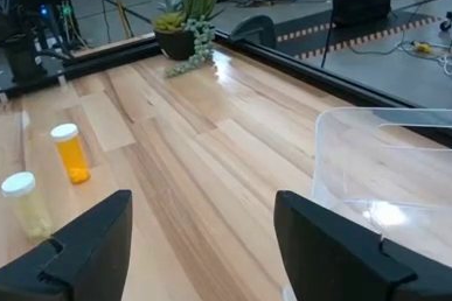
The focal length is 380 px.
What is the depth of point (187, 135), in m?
0.452
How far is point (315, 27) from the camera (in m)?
3.491
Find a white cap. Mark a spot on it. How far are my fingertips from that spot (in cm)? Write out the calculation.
Where the fingertips would meet: at (208, 204), depth ≈ 10.9 cm
White cap: at (18, 184), depth ≈ 30.3 cm
Ahead = object depth - fingertip depth = 30.3 - 10.9 = 19.4 cm
Right of the fingertips ≈ -13.5 cm
Down from the fingertips ≈ 1.7 cm
Straight-line distance = √(ahead² + right² + down²) = √(19.4² + (-13.5)² + 1.7²) = 23.7 cm
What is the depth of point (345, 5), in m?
3.232
